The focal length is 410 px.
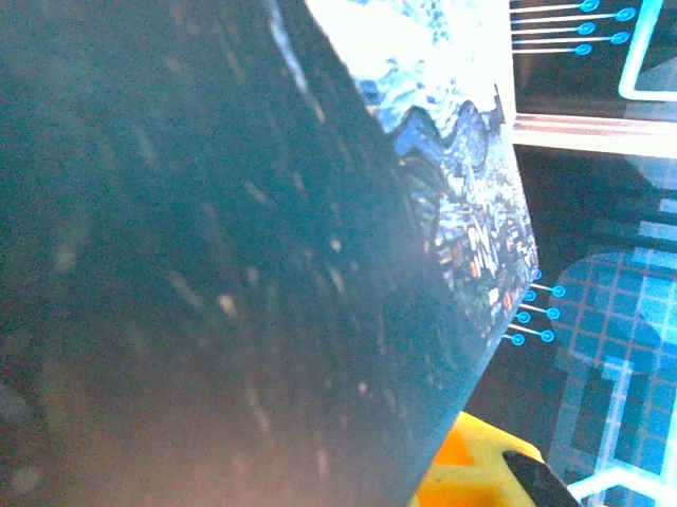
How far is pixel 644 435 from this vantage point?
0.548 m

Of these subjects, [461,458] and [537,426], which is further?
[537,426]

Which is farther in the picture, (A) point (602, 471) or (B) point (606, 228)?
(B) point (606, 228)

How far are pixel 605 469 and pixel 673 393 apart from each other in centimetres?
13.7

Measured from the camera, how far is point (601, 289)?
622mm

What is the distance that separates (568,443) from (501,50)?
0.547 meters

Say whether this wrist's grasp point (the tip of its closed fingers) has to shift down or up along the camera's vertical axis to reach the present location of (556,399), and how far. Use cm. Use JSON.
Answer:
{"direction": "down", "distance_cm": 18.3}

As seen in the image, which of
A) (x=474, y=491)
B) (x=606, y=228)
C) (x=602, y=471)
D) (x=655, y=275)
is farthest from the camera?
(x=606, y=228)

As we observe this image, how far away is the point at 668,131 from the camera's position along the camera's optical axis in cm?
62.6

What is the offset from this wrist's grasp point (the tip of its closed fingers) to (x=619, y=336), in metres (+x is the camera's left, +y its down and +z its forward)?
(-0.409, 0.088, 0.501)

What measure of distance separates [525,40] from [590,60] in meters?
0.094

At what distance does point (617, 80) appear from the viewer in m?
0.584

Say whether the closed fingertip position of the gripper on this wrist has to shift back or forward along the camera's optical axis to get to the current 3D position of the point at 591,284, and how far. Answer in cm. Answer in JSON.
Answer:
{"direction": "forward", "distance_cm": 53.6}

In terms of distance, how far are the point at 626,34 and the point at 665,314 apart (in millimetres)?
383

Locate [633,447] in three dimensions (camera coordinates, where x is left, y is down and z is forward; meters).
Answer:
(-0.398, 0.263, 0.550)

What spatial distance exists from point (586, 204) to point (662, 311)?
192 millimetres

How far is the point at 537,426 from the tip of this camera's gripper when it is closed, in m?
0.627

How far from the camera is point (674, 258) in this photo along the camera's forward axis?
595 mm

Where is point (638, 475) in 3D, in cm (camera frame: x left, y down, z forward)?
(-39.6, 29.5, 53.8)

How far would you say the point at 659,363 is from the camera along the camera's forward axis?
56.6cm

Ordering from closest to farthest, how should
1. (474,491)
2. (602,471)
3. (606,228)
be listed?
(474,491) < (602,471) < (606,228)

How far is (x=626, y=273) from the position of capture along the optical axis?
24.22 inches

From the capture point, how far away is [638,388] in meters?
0.567

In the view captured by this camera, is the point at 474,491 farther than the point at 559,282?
No

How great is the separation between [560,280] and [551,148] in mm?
237

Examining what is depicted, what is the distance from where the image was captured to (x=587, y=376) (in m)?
0.595

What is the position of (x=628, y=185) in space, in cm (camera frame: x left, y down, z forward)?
(-46.2, -10.8, 64.8)
